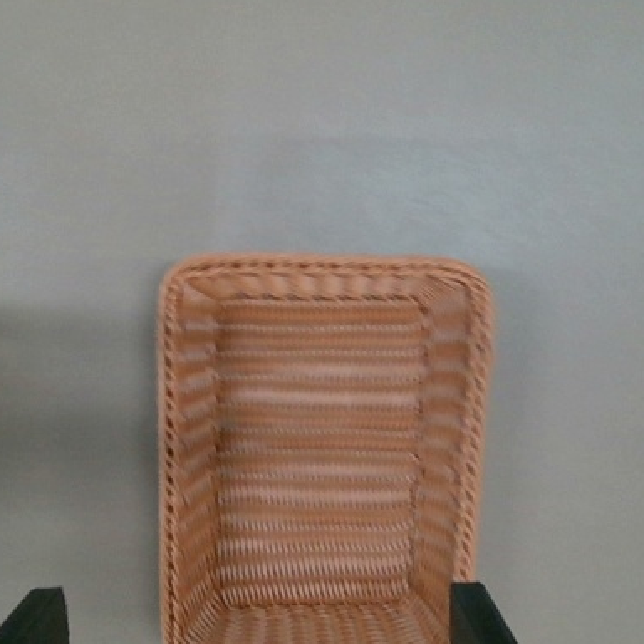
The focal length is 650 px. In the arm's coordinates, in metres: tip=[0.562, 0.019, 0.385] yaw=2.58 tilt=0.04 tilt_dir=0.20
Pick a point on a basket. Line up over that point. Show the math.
Basket: at (322, 378)
Where the gripper would land: (296, 368)
Offset right in the picture ≈ 0.022 m
Offset up in the picture ≈ -0.009 m
Picture right, in the arm's axes = (cos(yaw), sin(yaw)) = (cos(2.58), sin(2.58)) = (-0.846, 0.533)
Picture up, in the arm's axes = (-sin(yaw), cos(yaw)) = (-0.533, -0.846)
Move = offset right · picture right + offset up · picture up = 0.022 · (-0.846, 0.533) + (-0.009) · (-0.533, -0.846) = (-0.014, 0.019) m
Target = tip + move = (0.562, 0.019) + (-0.014, 0.019) = (0.548, 0.038) m
Length of the move = √((-0.014)² + 0.019²) = 0.024 m
Lined up before moving (within 0.02 m)? 0.024 ≥ 0.02, so no
